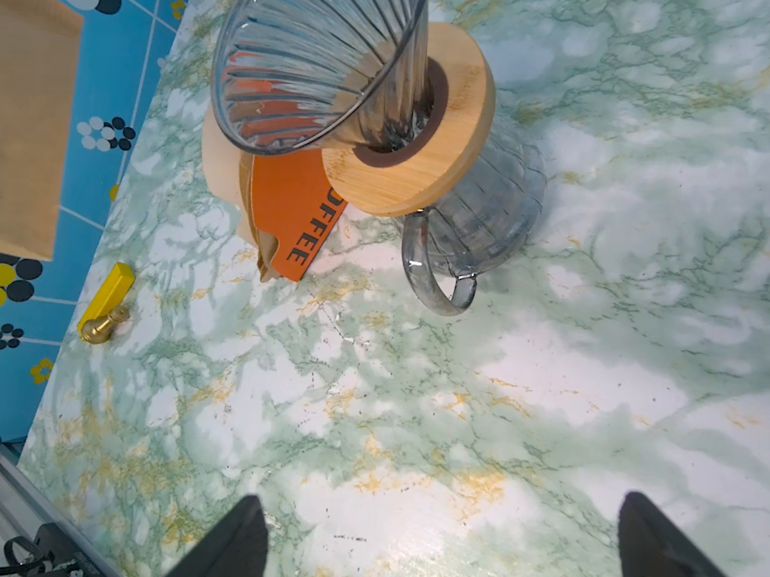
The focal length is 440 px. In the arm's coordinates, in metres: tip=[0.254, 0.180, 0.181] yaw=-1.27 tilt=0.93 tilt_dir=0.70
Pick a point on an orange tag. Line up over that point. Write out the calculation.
Orange tag: pixel (298, 208)
Going straight down, the gripper lands at: (584, 472)
Error right in the image ≈ -0.183 m
Error up in the image ≈ 0.173 m
Image right, in the arm's axes = (cos(yaw), sin(yaw)) = (cos(-1.27), sin(-1.27)) = (0.296, -0.955)
Image up, in the arm's axes = (-sin(yaw), cos(yaw)) = (0.955, 0.296)
Move = error right · image right + error up · image up = -0.183 · (0.296, -0.955) + 0.173 · (0.955, 0.296) = (0.111, 0.226) m
New position = tip + move = (0.254, 0.180) + (0.111, 0.226) = (0.365, 0.406) m
Length of the move = √(0.111² + 0.226²) = 0.252 m
Lined up to begin with (within 0.02 m)? 0.252 ≥ 0.02, so no
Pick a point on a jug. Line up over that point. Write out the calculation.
Jug: pixel (363, 113)
Going straight down, the gripper lands at: (584, 472)
Error right in the image ≈ -0.031 m
Error up in the image ≈ 0.115 m
Image right, in the arm's axes = (cos(yaw), sin(yaw)) = (cos(-1.27), sin(-1.27)) = (0.296, -0.955)
Image up, in the arm's axes = (-sin(yaw), cos(yaw)) = (0.955, 0.296)
Move = error right · image right + error up · image up = -0.031 · (0.296, -0.955) + 0.115 · (0.955, 0.296) = (0.101, 0.064) m
New position = tip + move = (0.254, 0.180) + (0.101, 0.064) = (0.355, 0.244) m
Length of the move = √(0.101² + 0.064²) = 0.120 m
Lined up to begin with (within 0.02 m)? 0.120 ≥ 0.02, so no
